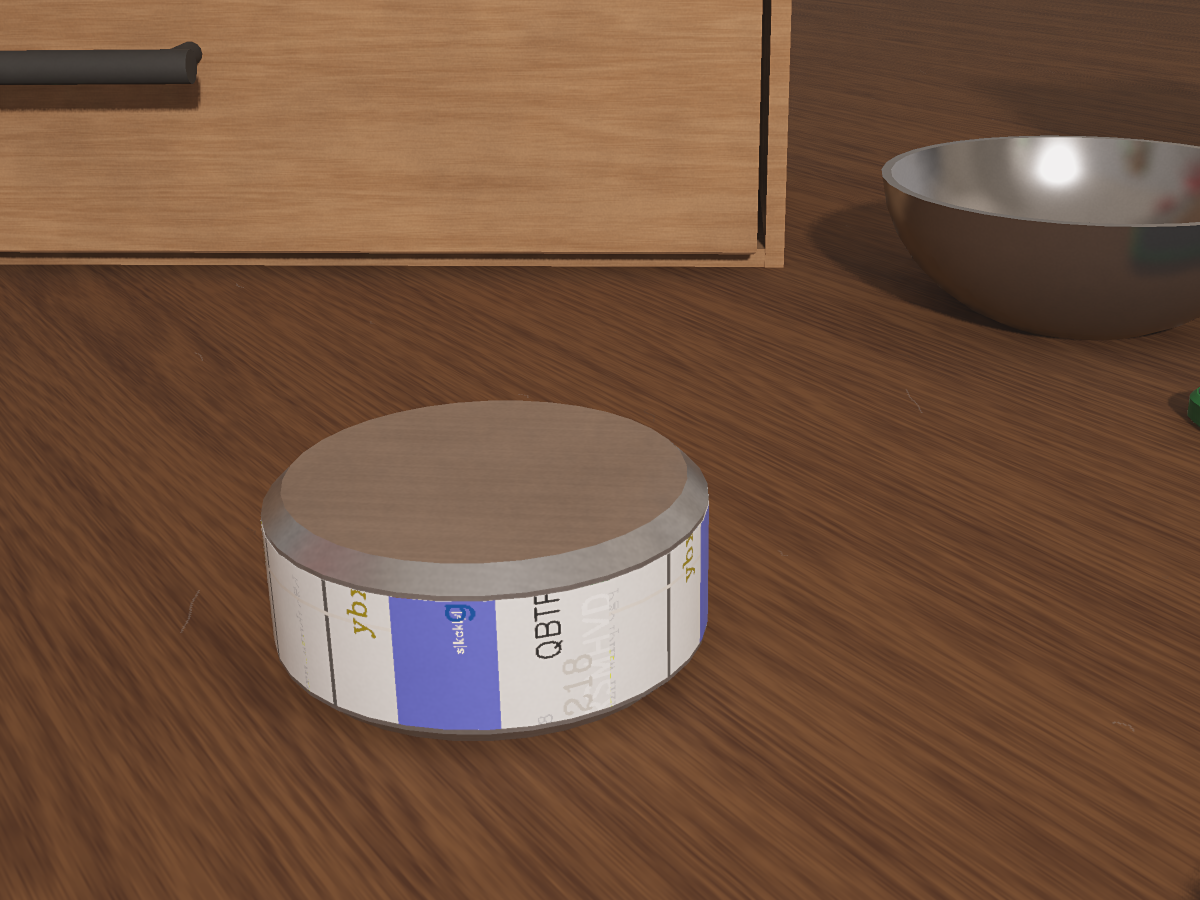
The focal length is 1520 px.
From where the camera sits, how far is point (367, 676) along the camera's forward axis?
263mm

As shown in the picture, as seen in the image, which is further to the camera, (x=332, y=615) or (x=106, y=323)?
(x=106, y=323)

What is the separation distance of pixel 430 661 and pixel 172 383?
0.21 metres

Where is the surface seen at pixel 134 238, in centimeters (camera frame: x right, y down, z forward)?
(-16.7, -7.6, 54.5)

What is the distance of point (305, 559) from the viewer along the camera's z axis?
10.40 inches

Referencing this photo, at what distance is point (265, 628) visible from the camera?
1.006ft

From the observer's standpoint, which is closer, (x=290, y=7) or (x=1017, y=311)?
(x=1017, y=311)

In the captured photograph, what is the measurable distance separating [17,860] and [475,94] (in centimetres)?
33.7

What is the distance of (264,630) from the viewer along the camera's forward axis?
0.31m

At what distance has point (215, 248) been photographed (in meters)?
0.54

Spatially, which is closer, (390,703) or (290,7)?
(390,703)

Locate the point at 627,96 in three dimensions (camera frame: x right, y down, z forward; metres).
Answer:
(0.009, -0.119, 0.513)

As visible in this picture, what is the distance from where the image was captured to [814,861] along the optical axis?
236 millimetres

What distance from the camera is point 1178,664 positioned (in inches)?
11.33

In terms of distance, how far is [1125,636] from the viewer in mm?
298

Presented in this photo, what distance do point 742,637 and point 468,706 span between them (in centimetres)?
6.5

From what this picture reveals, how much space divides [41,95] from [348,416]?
203 millimetres

